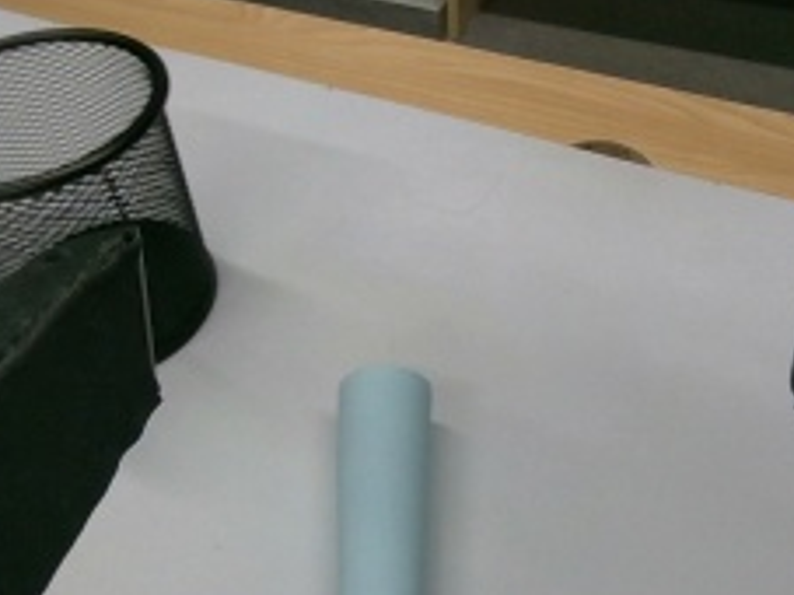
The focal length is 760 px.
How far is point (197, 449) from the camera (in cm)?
25.8
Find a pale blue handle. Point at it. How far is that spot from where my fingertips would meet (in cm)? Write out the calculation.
Where the fingertips would meet: at (467, 270), depth ≈ 11.2 cm
Pale blue handle: at (386, 393), depth ≈ 24.5 cm
Forward = object depth − fingertip depth = 24.5 − 11.2 = 13.3 cm
Right of the fingertips ≈ -1.5 cm
Down from the fingertips ≈ 4.9 cm
Straight-line distance = √(forward² + right² + down²) = √(13.3² + (-1.5)² + 4.9²) = 14.3 cm
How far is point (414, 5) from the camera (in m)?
1.581
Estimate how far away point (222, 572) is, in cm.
22.8
